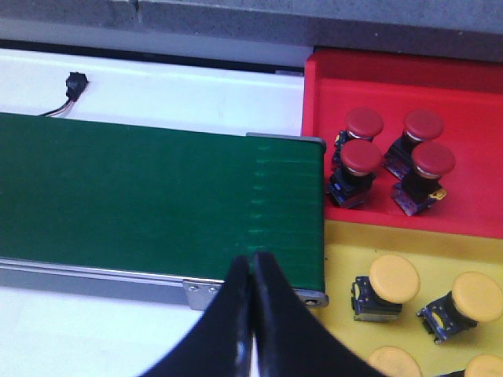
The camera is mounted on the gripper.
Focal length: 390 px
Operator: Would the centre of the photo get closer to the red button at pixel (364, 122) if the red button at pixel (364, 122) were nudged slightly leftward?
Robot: Yes.
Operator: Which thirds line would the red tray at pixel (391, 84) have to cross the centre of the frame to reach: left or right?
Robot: Left.
